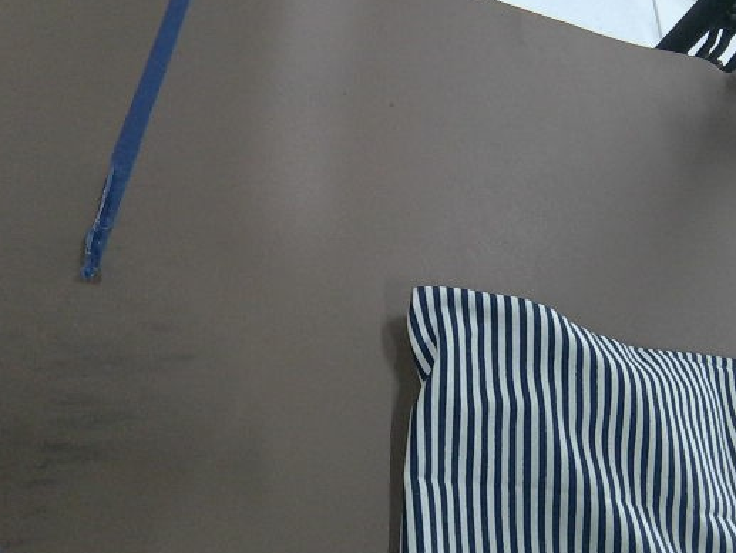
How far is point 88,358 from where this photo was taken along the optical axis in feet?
0.85

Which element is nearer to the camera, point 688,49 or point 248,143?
point 248,143

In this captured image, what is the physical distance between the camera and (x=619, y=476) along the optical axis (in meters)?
0.29

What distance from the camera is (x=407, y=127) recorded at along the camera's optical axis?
0.36m

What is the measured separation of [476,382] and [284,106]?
0.558ft

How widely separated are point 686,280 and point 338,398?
8.40 inches

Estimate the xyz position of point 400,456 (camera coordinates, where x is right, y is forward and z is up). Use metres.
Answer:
(0.014, 0.271, -0.074)

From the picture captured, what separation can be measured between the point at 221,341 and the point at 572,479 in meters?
0.16

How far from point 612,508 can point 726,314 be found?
0.14 meters

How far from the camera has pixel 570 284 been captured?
0.34 meters

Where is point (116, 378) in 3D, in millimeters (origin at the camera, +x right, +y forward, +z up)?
(-96, 257, -39)

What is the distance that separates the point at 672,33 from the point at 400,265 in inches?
15.03

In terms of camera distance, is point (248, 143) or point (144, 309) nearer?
point (144, 309)

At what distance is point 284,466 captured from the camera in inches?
10.13

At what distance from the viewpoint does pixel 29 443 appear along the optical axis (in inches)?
9.41

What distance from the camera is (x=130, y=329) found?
0.27 m

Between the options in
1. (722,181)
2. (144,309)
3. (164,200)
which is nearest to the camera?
(144,309)

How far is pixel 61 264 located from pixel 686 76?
1.335ft

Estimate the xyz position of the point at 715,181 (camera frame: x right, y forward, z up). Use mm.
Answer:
(217, 406, 59)

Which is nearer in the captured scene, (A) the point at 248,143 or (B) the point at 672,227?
(A) the point at 248,143

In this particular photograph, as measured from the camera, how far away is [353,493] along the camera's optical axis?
25.9 centimetres

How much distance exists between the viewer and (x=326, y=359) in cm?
28.4

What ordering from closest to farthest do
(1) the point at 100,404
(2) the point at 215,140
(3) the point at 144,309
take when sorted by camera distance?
(1) the point at 100,404 → (3) the point at 144,309 → (2) the point at 215,140
